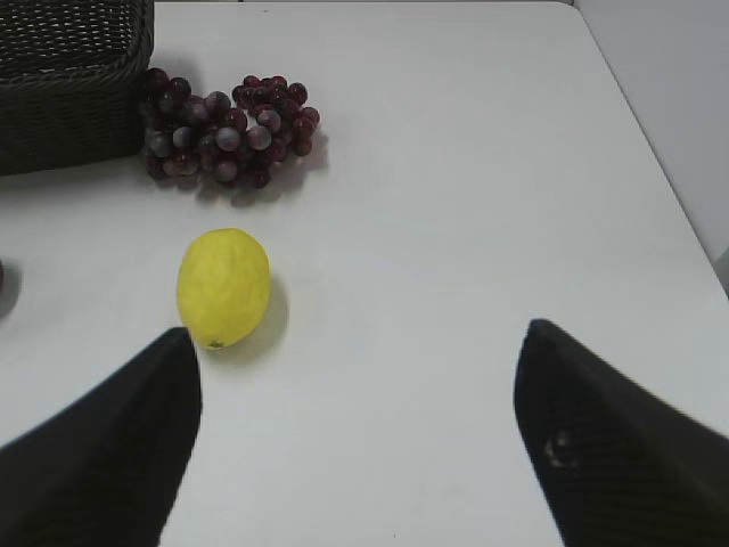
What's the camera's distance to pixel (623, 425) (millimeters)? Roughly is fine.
Approximately 81 millimeters.
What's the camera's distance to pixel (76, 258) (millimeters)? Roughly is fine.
Approximately 416 millimeters.
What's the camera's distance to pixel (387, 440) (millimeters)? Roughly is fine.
Approximately 336 millimeters.
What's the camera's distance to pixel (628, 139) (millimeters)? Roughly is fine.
Approximately 505 millimeters.
